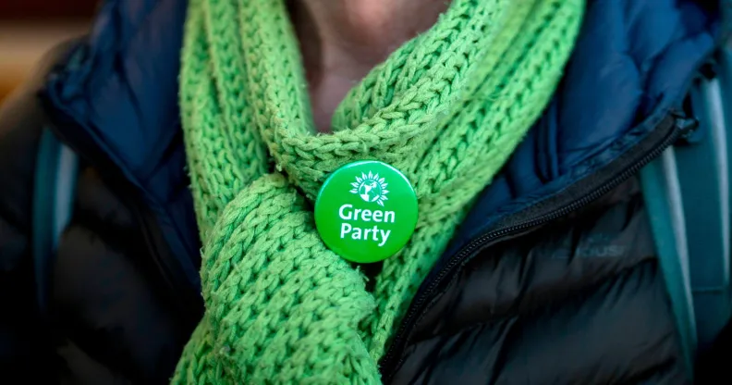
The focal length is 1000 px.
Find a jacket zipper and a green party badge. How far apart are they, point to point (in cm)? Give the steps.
Jacket zipper: pixel (542, 219), depth ≈ 37.5 cm
Green party badge: pixel (366, 211), depth ≈ 38.3 cm
Offset across the image ≈ 6.6 cm
Depth offset = 38.3 − 37.5 = 0.8 cm
Straight-line distance = √(offset across the image² + depth offset²) = √(6.6² + 0.8²) = 6.6 cm
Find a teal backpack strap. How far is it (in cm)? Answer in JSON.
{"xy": [671, 244], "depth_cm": 38.7}
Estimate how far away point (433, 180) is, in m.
0.387
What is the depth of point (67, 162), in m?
0.437
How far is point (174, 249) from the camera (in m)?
0.408
